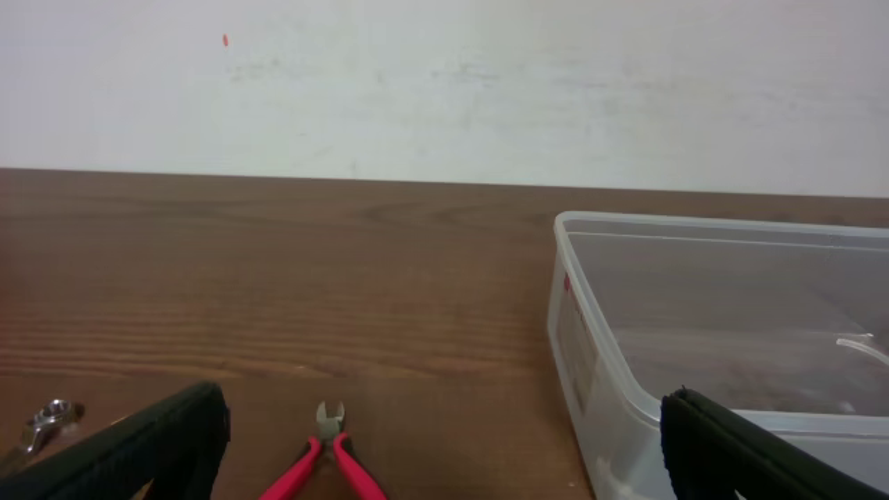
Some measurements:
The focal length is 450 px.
how to center the jaws on the pliers? left or right, up or down, how much
No need to be exact. Answer in a sentence. Adjust 7 cm to the left and 15 cm down.
Ignoring left-right and up-down, how far ahead of the fingers along the tool axis is the pliers? No need to be exact. Tell me briefly. About 12 cm along the axis.
